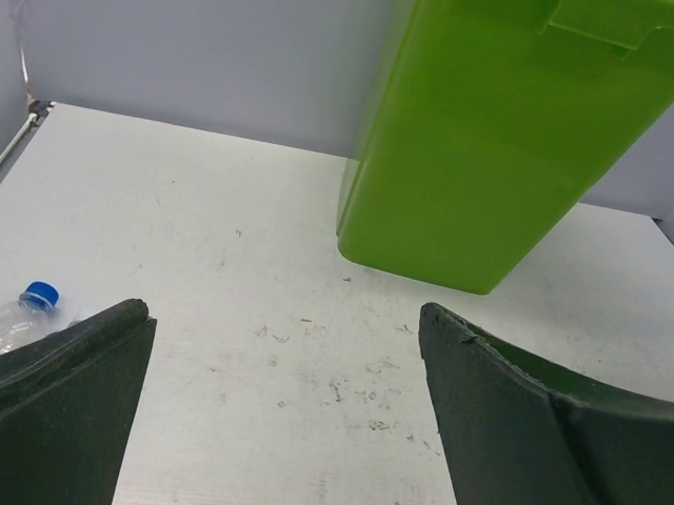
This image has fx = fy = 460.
**Estimate the true distance between the spot at 344,277 and the spot at 204,42. Measure in mm. Number only.**
394

**Distance of the spot at 114,126 from the lens in mm? Number only.**
672

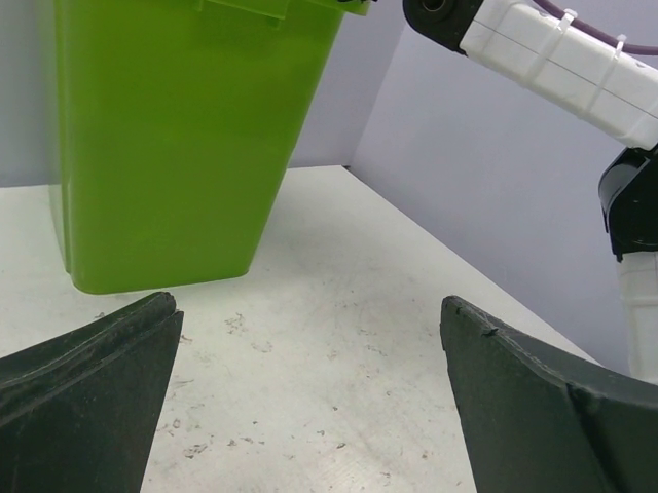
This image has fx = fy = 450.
**Estimate the true distance between the spot at 200,397 and the spot at 1,249. Measure in mm. Number only.**
309

**Distance of the spot at 1,249 from the lens in mm? Number only.**
518

